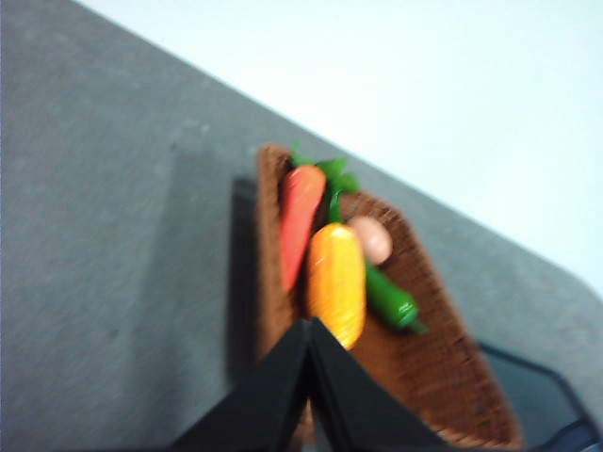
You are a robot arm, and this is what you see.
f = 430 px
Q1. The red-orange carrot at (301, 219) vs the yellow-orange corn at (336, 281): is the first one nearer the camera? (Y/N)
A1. N

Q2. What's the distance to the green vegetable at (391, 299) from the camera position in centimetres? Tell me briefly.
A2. Maybe 38.4 cm.

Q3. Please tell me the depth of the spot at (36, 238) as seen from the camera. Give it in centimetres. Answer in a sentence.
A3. It's about 27.6 cm away.

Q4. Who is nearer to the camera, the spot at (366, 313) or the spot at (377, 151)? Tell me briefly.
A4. Closer: the spot at (366, 313)

